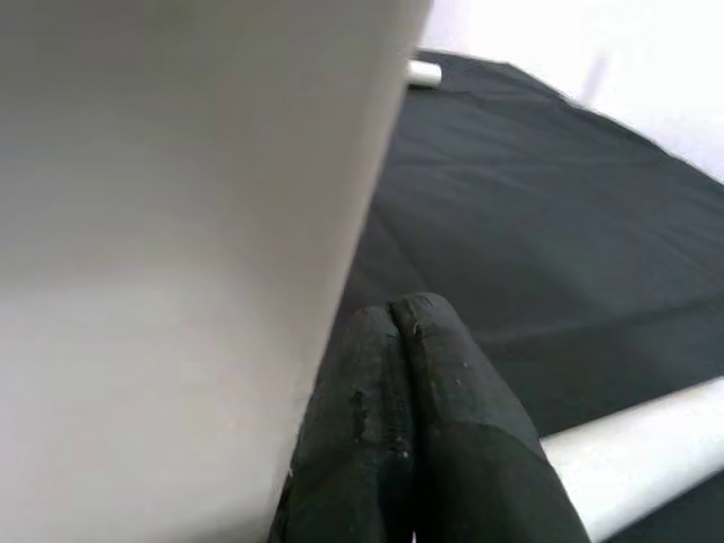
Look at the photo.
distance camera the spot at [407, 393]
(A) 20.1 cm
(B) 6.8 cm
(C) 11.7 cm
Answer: B
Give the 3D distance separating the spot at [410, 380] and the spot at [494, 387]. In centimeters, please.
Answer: 1.2 cm
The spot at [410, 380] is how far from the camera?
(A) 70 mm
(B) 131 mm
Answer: A
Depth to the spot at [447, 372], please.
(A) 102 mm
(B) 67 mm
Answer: B
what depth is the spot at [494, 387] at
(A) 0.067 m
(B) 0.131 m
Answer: A
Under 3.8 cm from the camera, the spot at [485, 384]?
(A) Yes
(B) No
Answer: B
